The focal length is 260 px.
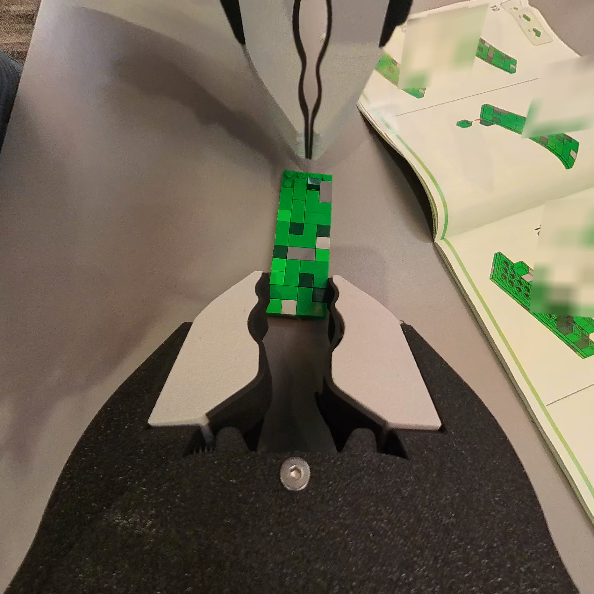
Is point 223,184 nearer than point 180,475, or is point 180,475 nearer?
point 180,475

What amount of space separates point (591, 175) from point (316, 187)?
172 millimetres

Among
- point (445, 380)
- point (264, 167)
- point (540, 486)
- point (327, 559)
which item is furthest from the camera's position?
point (264, 167)

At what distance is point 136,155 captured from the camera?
6.84 inches

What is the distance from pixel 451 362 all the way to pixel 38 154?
291 mm

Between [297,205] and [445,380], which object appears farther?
[297,205]

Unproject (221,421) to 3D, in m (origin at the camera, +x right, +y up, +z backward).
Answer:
(-0.019, -0.031, -0.064)

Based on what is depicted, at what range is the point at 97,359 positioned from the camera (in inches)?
5.45

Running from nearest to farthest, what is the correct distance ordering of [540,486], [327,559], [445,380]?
[327,559]
[445,380]
[540,486]

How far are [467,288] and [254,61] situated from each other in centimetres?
15.7

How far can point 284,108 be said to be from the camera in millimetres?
125

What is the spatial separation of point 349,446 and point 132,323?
136 mm

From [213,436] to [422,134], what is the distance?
0.20 m

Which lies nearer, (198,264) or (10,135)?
(198,264)

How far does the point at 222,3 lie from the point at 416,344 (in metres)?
0.15

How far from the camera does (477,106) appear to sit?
17.7cm

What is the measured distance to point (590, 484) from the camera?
4.78 inches

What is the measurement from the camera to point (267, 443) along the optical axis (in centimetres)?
12.8

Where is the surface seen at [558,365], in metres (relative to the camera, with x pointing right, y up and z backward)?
(0.139, -0.037, -0.137)

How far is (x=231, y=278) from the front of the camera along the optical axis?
0.15m

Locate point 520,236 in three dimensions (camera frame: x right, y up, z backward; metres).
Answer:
(0.137, 0.037, -0.157)

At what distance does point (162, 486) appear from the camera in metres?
0.05

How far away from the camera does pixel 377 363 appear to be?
0.08 m
